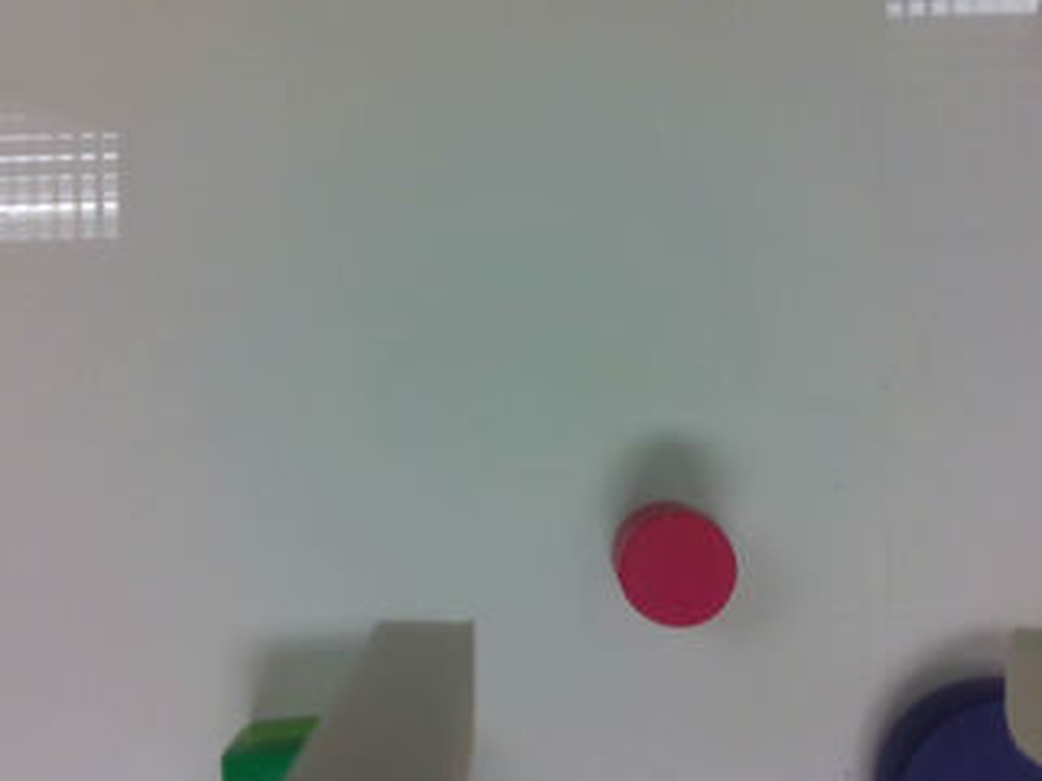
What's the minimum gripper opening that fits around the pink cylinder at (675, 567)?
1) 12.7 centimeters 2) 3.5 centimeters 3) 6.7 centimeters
2
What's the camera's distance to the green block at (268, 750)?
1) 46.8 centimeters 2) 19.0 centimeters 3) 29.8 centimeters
3
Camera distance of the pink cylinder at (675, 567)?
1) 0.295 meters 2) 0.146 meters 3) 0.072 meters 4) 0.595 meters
1
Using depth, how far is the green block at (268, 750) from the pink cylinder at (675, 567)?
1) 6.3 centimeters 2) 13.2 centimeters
2
